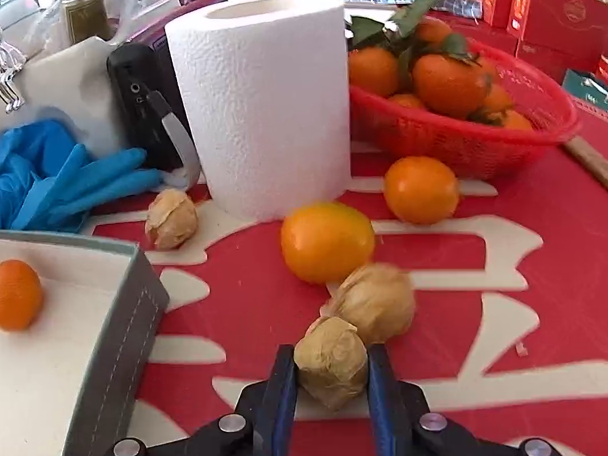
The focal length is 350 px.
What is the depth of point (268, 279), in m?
0.151
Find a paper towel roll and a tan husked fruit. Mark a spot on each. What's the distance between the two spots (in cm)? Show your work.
Paper towel roll: at (262, 106), depth ≈ 12.5 cm
Tan husked fruit: at (332, 369), depth ≈ 10.2 cm
Offset in the image plane ≈ 9.7 cm
Depth offset = 12.5 - 10.2 = 2.3 cm
Distance = √(offset in the image plane² + depth offset²) = √(9.7² + 2.3²) = 10.0 cm
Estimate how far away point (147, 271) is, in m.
0.122
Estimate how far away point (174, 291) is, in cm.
14.7
